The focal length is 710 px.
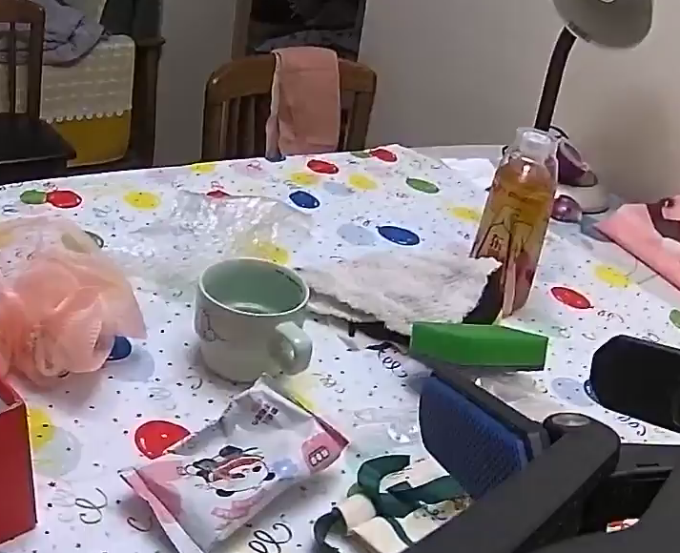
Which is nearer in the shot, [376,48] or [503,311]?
[503,311]

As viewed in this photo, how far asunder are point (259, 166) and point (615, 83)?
2.135 feet

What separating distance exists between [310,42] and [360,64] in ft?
7.293

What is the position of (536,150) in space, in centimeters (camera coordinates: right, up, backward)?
(19.3, 11.7, -67.0)

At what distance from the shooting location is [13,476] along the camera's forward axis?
365mm

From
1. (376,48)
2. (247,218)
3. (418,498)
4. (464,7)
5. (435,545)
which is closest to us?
(435,545)

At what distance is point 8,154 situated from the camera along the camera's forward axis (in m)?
1.646

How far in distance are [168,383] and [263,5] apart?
11.874 feet

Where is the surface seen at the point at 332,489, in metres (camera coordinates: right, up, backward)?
(-0.001, -0.149, -0.488)

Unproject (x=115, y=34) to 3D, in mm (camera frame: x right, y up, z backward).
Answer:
(-710, 782, -2140)

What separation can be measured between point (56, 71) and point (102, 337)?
5.665 ft

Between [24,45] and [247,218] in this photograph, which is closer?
[247,218]

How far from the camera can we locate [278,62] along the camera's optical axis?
4.765ft

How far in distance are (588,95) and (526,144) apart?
2.047 feet

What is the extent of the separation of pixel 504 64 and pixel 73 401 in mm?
1092

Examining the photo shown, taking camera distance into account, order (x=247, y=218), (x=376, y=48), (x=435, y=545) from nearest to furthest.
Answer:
(x=435, y=545) < (x=247, y=218) < (x=376, y=48)

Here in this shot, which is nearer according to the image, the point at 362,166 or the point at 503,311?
the point at 503,311

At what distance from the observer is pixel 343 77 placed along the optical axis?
5.076ft

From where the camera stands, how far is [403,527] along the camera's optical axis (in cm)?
44.9

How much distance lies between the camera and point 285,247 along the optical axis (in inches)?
31.00

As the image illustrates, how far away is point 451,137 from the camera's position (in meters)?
1.471

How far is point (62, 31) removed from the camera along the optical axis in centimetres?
197.2

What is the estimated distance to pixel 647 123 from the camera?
3.698 feet
